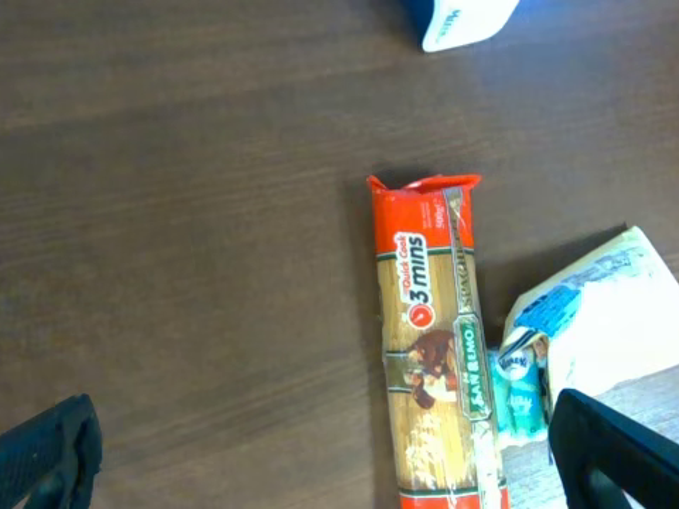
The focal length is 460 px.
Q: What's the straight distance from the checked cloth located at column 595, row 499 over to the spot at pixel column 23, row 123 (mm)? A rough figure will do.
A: checked cloth not visible
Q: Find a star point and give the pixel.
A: not in view
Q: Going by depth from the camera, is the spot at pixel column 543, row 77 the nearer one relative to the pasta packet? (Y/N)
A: N
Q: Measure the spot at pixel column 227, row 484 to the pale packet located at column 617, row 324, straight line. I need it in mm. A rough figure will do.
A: about 330 mm
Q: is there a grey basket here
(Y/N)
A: N
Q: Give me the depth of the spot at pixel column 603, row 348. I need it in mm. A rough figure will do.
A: about 365 mm
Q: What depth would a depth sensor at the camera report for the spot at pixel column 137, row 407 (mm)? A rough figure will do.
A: about 339 mm
